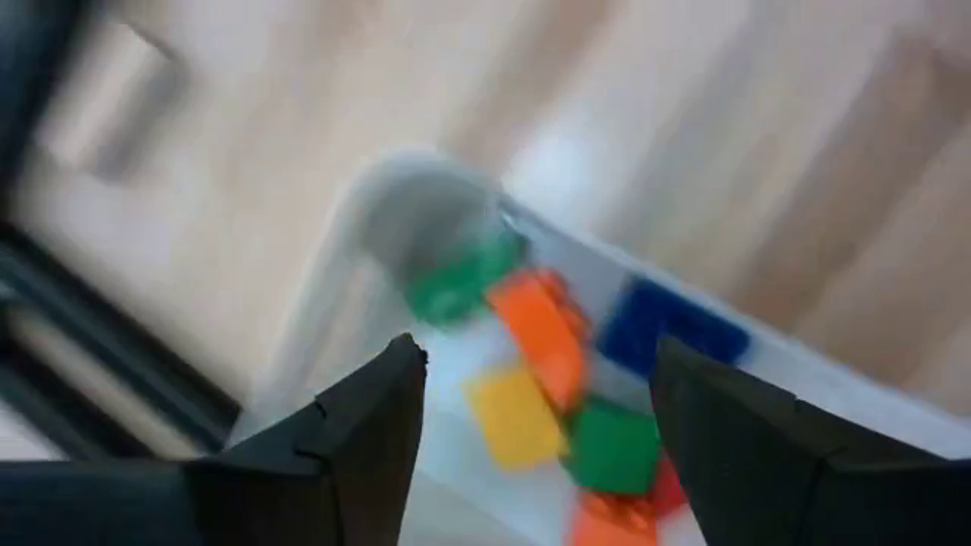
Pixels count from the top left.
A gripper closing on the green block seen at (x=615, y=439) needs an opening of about 3.2 centimeters.
